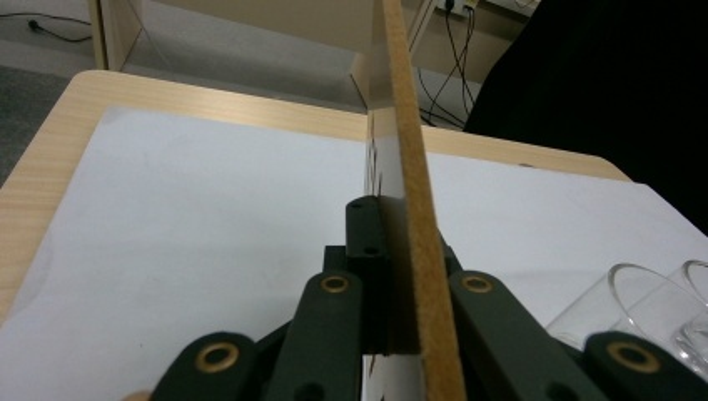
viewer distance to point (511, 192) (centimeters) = 41
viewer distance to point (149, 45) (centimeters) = 172
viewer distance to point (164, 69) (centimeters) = 161
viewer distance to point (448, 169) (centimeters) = 40
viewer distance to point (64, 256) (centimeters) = 19
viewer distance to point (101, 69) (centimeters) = 141
